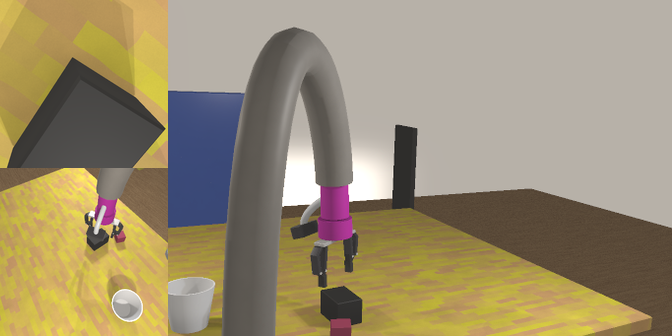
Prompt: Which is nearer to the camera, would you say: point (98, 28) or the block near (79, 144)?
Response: The block near (79, 144).

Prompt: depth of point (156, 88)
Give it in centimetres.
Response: 16.7 cm.

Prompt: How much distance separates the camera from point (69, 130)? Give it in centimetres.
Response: 11.5 cm.

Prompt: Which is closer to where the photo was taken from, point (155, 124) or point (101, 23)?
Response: Point (155, 124).

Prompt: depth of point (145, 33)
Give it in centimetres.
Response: 15.6 cm.

